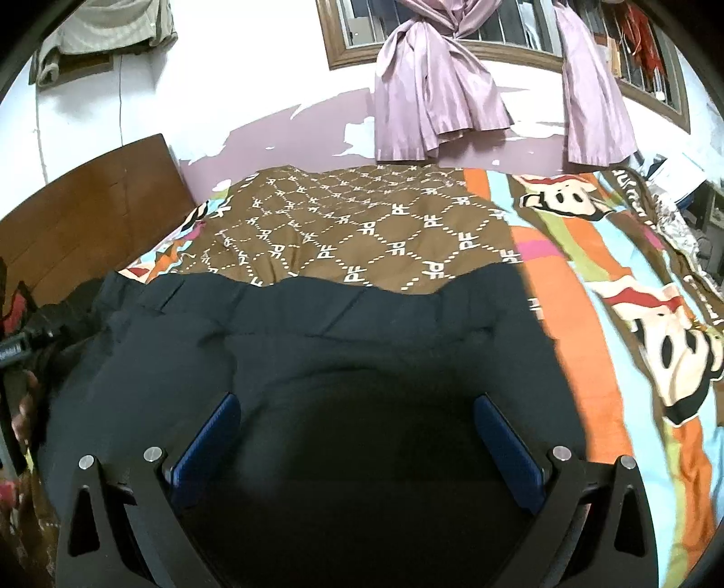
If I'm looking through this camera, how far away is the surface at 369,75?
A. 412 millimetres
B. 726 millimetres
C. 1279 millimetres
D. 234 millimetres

B. 726 millimetres

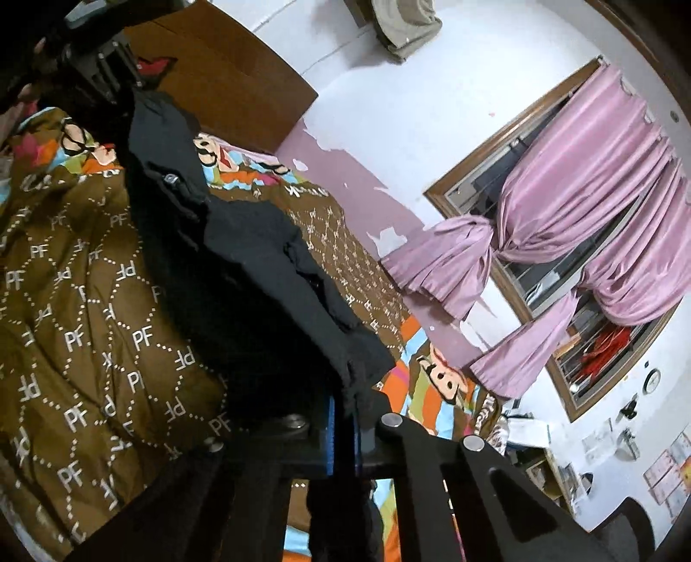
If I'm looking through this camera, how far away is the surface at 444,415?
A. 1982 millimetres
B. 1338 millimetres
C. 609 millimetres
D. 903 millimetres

D. 903 millimetres

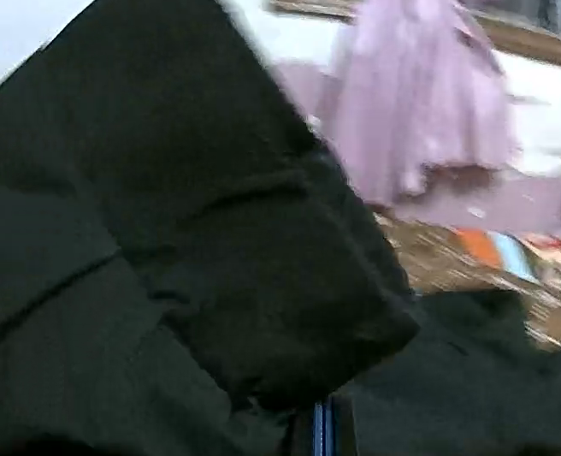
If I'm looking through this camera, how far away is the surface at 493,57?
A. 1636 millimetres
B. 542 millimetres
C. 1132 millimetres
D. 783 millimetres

C. 1132 millimetres

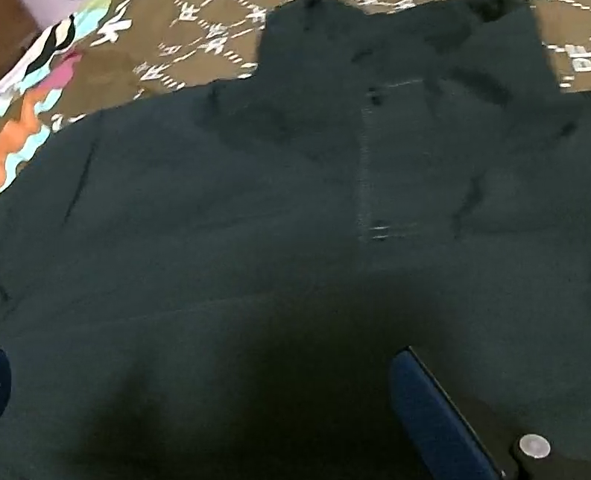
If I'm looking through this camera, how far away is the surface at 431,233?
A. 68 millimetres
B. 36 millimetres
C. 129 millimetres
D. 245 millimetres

D. 245 millimetres

